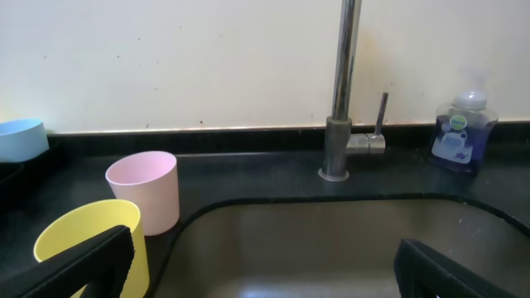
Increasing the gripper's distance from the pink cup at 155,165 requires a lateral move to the right.
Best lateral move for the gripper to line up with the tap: right.
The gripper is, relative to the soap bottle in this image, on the left.
